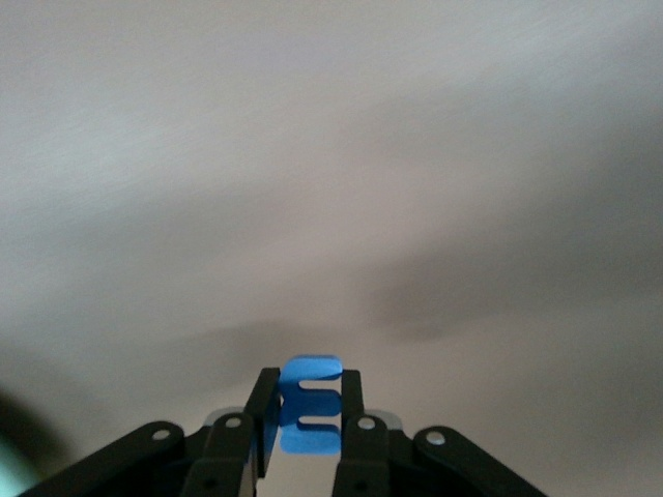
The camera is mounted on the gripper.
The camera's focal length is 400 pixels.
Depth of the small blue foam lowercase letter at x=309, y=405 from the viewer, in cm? 15.1 cm.
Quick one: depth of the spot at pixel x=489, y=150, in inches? 7.9 in.
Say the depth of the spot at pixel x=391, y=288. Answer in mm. 221 mm.
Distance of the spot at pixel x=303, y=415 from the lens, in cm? 15.1 cm.
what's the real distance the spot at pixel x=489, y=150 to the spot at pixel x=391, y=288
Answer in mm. 87 mm.
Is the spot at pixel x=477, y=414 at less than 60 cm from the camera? Yes.
